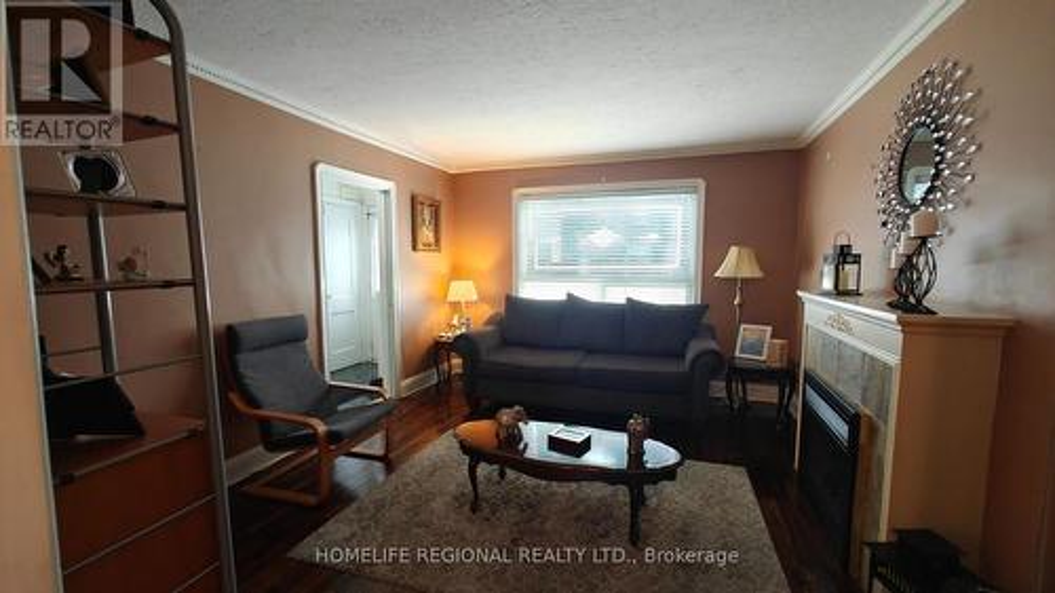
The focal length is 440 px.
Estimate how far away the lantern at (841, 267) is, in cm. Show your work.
Endpoints: (842, 232), (840, 295)
Actual span ≈ 34.1 cm
Span in pixels = √((842 - 840)² + (295 - 232)²) = 63 px
Depth = focal length × actual span / span in pixels = 440 × 34.1 / 63 = 238.2 cm
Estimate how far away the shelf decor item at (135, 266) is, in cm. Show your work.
Endpoints: (133, 247), (133, 281)
Actual span ≈ 11.2 cm
Span in pixels = 281 - 247 = 34 px
Depth = focal length × actual span / span in pixels = 440 × 11.2 / 34 = 144.9 cm
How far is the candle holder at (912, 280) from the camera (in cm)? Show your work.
Endpoints: (920, 237), (914, 313)
Actual span ≈ 29.7 cm
Span in pixels = √((920 - 914)² + (313 - 237)²) = 76 px
Depth = focal length × actual span / span in pixels = 440 × 29.7 / 76 = 171.9 cm
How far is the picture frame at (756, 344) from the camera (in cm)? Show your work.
Endpoints: (756, 324), (750, 360)
Actual span ≈ 29.8 cm
Span in pixels = √((756 - 750)² + (360 - 324)²) = 36 px
Depth = focal length × actual span / span in pixels = 440 × 29.8 / 36 = 364.2 cm
